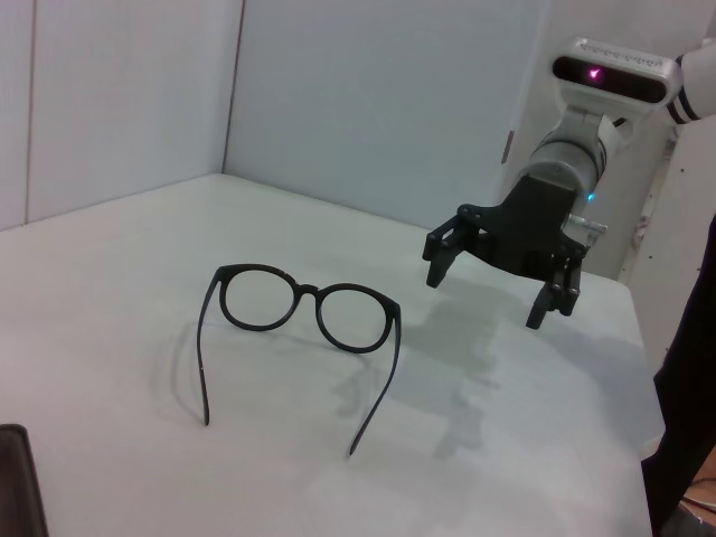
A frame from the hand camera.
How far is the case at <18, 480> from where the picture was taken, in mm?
Estimated at 318 mm.
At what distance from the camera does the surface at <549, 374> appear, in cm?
It's roughly 57.8 cm from the lens.
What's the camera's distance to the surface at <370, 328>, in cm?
Somewhere near 59.2 cm.
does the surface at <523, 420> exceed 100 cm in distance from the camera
no
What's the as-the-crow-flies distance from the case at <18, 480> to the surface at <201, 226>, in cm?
The distance is about 46.0 cm.
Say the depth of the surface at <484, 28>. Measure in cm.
Estimated at 84.1 cm.
